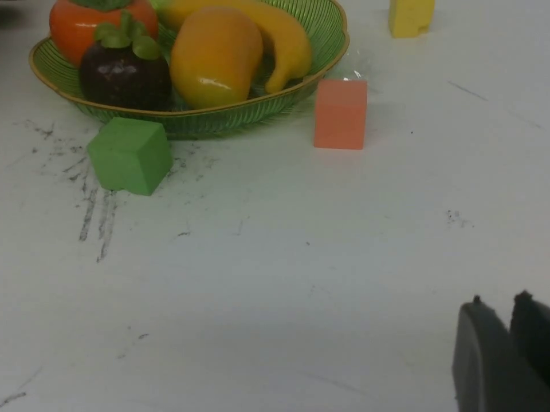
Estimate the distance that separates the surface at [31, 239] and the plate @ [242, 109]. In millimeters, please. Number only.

151

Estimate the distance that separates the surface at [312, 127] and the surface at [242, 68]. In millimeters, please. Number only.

65

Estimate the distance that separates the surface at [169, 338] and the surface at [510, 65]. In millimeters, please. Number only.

358

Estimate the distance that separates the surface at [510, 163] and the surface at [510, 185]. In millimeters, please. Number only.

23

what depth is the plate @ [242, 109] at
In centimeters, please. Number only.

34.6

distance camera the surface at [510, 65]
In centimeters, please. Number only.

43.4

